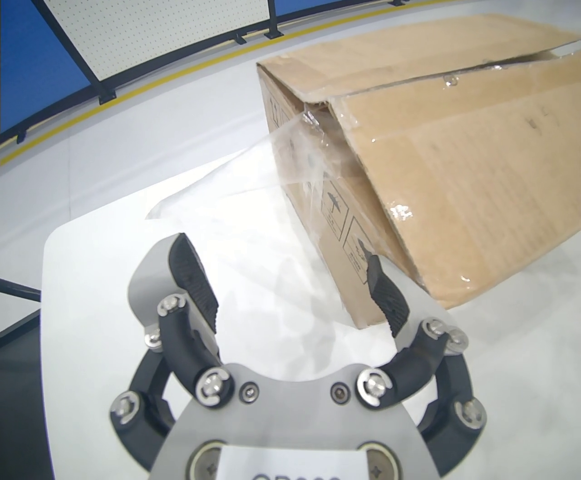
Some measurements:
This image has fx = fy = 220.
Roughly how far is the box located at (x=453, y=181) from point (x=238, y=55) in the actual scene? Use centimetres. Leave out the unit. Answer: 229.2
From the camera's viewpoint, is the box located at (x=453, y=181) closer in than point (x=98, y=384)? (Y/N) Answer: Y.
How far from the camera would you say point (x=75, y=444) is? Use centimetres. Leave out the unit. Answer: 20.2
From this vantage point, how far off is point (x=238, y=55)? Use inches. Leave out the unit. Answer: 68.3
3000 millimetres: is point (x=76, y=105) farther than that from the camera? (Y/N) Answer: N.
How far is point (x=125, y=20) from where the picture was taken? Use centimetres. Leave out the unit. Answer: 130.8
